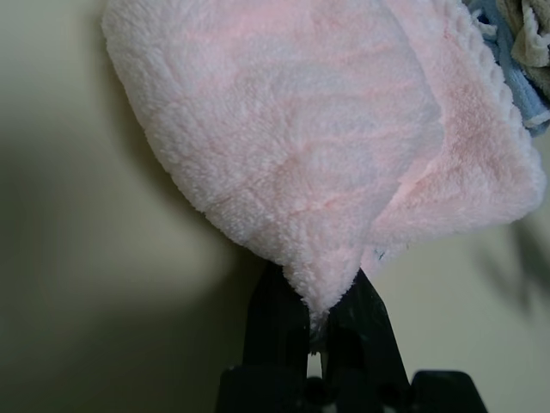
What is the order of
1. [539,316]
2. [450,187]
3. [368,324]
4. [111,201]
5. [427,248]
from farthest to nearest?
[539,316]
[427,248]
[450,187]
[111,201]
[368,324]

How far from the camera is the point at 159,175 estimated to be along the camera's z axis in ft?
0.36

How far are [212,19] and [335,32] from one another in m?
0.04

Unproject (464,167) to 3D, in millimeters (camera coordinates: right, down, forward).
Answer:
(74, -16, 131)

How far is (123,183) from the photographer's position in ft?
0.34

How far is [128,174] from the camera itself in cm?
10.4

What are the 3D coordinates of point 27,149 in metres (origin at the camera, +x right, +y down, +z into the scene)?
(-0.066, -0.016, 0.090)

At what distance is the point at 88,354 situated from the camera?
8.7 cm

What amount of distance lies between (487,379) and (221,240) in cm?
19.6

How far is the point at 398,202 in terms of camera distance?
4.80 inches

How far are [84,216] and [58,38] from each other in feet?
0.18

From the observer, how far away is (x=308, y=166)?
91 millimetres

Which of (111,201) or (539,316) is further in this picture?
(539,316)

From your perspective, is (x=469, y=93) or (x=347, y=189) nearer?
(x=347, y=189)

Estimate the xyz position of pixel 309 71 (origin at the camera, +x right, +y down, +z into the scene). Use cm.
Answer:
(1.1, -4.2, 10.3)

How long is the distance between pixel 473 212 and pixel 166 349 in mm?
116

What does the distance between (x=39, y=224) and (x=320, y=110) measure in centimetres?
8.2

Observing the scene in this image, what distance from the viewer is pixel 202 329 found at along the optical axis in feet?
0.35

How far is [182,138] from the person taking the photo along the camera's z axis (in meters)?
0.08

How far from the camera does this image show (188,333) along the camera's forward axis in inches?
4.07

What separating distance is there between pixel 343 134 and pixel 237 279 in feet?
0.20

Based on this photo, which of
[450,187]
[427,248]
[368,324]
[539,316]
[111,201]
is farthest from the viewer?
[539,316]

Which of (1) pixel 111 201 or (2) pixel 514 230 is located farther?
(2) pixel 514 230
